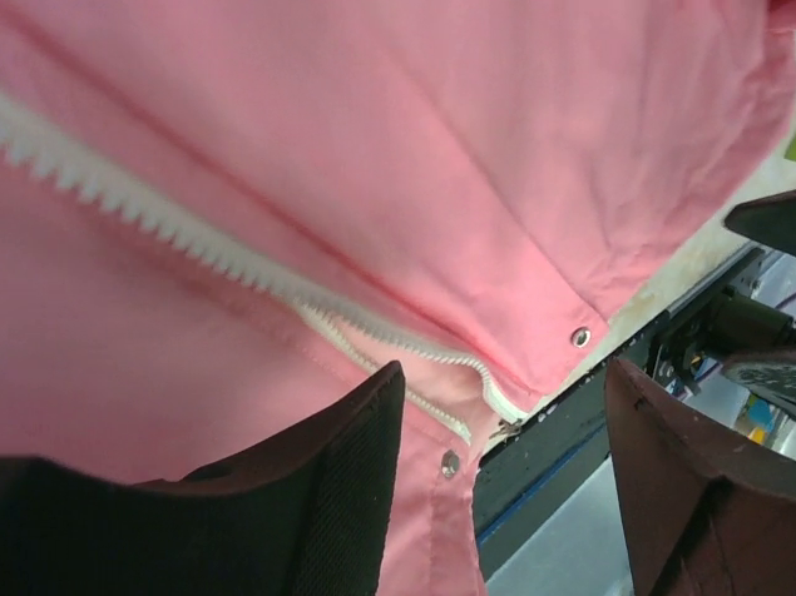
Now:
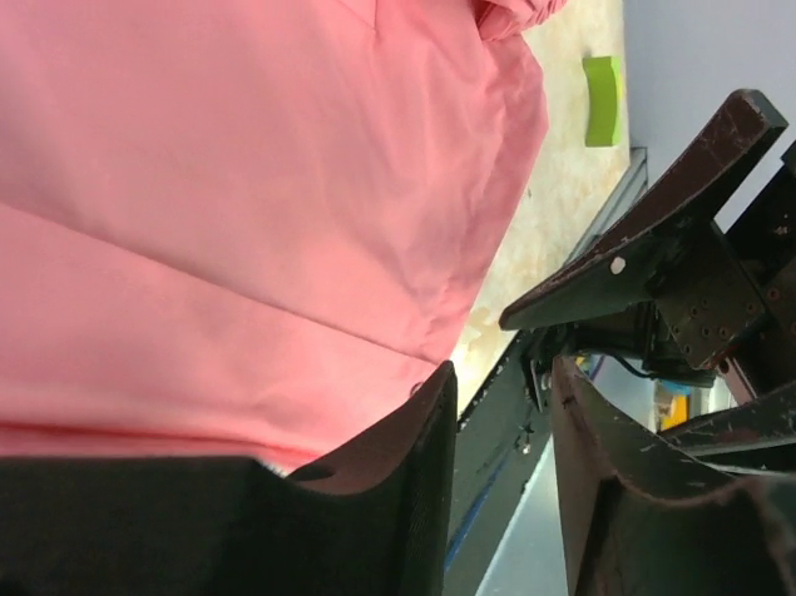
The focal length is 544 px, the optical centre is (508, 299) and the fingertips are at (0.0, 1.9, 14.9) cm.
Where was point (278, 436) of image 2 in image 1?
[476, 329]
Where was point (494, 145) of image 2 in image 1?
[732, 135]
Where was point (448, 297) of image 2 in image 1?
[635, 261]
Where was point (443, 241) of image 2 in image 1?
[651, 209]
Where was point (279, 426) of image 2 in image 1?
[480, 322]
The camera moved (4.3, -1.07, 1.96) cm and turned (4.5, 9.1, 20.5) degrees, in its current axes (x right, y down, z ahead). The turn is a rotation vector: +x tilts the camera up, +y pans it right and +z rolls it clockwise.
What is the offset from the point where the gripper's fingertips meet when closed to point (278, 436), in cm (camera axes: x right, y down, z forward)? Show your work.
Same point in image 1: (476, 329)
Lens distortion: small
Without the rotation = (476, 329) rotated by (-4.5, -9.1, -20.5) degrees = (410, 398)
Disparity in x = 410 - 278 = 132 px
Pixels from centre = 410 - 508 = -98 px
Depth = (focal length × move right - pixels from centre × move ahead) / disparity = (544 × 4.3 - (-98) × 1.96) / 132 = (2339.2 - (-192.08)) / 132 = 2531.28 / 132 = 19.2 cm
Right of the camera = (x - centre x) × depth / focal length = (278 - 508) × 19.2 / 544 = -8.1 cm
Down from the camera = (y - centre y) × depth / focal length = (436 - 299) × 19.2 / 544 = 4.8 cm
Offset = (right, down, depth) - fingertips = (-8.1, 4.8, 19.2) - (0.0, 1.9, 14.9) = (-8.1, 2.9, 4.3) cm
Is that point where the fingertips would close? no
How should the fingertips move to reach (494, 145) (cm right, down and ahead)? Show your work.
Same point in image 1: (732, 135)
Lens distortion: small
Without the rotation = (732, 135) rotated by (-4.5, -9.1, -20.5) degrees = (576, 137)
Disparity in x = 576 - 494 = 82 px
Pixels from centre = 576 - 508 = 68 px
Depth = (focal length × move right - pixels from centre × move ahead) / disparity = (544 × 4.3 - 68 × 1.96) / 82 = (2339.2 - 133.28) / 82 = 2205.92 / 82 = 26.9 cm
Right of the camera = (x - centre x) × depth / focal length = (494 - 508) × 26.9 / 544 = -0.7 cm
Down from the camera = (y - centre y) × depth / focal length = (145 - 299) × 26.9 / 544 = -7.6 cm
Offset = (right, down, depth) - fingertips = (-0.7, -7.6, 26.9) - (0.0, 1.9, 14.9) = (-0.7, -9.5, 12.0) cm
Is that point where the fingertips would close? no
